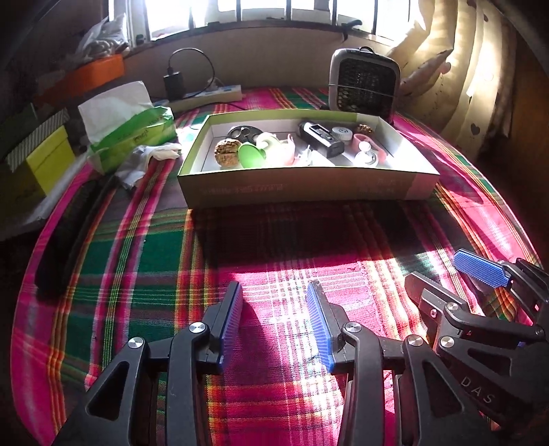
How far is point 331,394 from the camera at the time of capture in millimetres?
87

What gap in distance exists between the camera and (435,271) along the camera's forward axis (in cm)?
13.1

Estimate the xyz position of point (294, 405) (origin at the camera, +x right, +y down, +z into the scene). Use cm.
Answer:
(1.1, 9.1, 8.4)

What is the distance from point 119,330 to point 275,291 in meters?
0.114

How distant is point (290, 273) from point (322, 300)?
0.040m

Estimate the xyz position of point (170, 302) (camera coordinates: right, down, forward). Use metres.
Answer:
(-0.068, 0.045, 0.122)

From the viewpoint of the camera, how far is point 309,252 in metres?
0.146

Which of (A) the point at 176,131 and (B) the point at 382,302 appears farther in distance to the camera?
(A) the point at 176,131

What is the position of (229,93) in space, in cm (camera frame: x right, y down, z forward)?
(-9.6, -29.9, 37.3)

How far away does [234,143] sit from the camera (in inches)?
7.51

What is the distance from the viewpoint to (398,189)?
168mm

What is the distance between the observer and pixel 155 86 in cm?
43.7

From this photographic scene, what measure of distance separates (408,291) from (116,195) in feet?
0.979

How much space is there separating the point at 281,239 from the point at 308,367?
0.090 metres

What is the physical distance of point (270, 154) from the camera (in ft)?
0.625

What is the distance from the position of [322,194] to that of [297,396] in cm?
14.6

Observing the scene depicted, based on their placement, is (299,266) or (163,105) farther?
(163,105)

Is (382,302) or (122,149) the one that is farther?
(122,149)

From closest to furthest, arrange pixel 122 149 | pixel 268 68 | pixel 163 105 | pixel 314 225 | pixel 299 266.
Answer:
pixel 299 266, pixel 314 225, pixel 122 149, pixel 163 105, pixel 268 68

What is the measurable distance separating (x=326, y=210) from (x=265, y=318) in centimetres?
10.1

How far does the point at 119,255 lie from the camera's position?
14.4cm

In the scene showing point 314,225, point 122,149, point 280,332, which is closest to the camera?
point 280,332

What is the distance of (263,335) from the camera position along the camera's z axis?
0.110 meters
